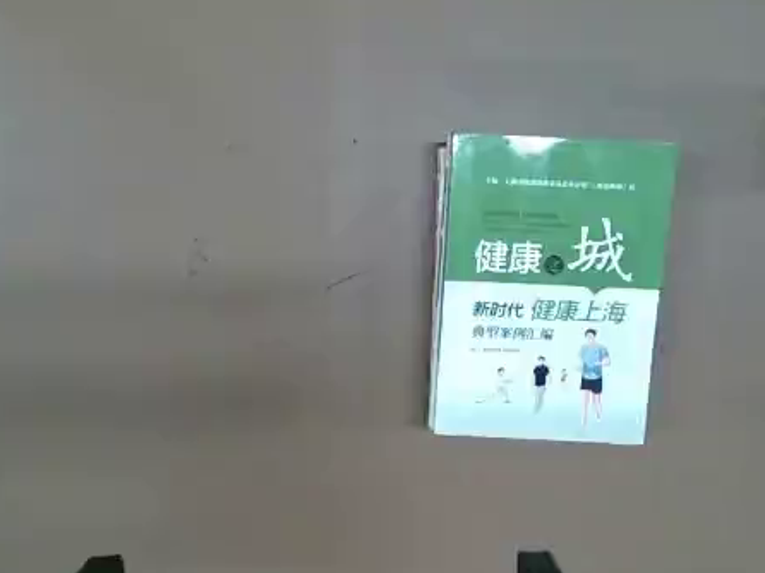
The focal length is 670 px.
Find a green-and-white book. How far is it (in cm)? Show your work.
Pixel: (549, 289)
Edges: (542, 440), (558, 137)
Span in pixels = sqrt((558 - 542)^2 + (440 - 137)^2) = 303 px
Actual span ≈ 24.1 cm
Distance = focal length * actual span / span in pixels = 670 * 24.1 / 303 = 53.3 cm
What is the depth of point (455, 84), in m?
0.539
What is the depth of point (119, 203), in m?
0.553
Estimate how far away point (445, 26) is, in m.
0.532
